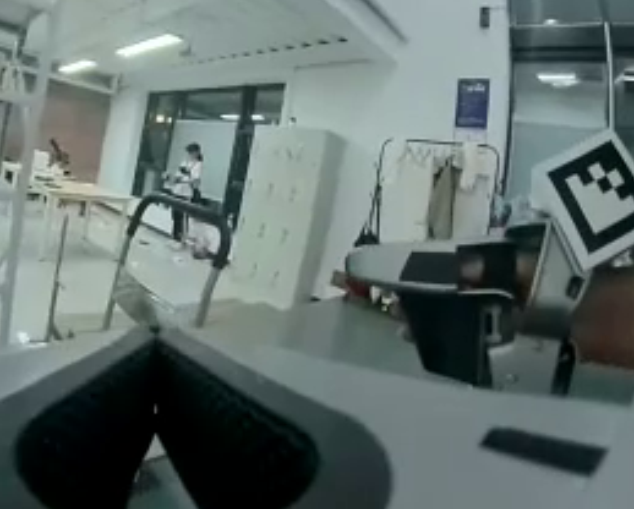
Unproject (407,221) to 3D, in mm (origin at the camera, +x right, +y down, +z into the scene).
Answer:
(787, -268, 3480)

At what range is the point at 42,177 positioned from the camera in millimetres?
3405

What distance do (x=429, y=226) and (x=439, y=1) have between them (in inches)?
87.44

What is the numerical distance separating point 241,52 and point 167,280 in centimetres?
308.5

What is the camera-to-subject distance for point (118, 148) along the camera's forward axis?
5.244 meters

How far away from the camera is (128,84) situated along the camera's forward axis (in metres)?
5.024

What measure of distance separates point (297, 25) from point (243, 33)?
2.263 ft

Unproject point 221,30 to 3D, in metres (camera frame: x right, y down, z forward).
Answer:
(-0.910, -2.500, 3.614)

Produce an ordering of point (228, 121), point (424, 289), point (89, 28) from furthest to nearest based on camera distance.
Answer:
point (228, 121)
point (89, 28)
point (424, 289)

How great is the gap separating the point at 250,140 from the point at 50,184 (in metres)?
2.808

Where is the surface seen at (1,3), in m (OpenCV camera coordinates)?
(-1.379, -1.135, 0.997)

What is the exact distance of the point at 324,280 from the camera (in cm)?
429.4

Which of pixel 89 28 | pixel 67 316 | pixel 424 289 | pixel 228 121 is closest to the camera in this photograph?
pixel 424 289

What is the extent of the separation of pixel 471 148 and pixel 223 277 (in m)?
2.859

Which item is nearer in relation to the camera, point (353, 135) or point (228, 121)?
point (353, 135)

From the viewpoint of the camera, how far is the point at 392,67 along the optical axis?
3719mm

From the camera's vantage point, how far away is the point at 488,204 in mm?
3366

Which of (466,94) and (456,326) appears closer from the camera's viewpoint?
(456,326)

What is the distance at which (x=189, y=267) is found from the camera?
4.407 meters

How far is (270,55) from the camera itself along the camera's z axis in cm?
427.4

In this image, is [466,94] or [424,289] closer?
[424,289]

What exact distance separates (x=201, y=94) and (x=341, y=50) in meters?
2.598

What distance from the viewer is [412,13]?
3.534 m
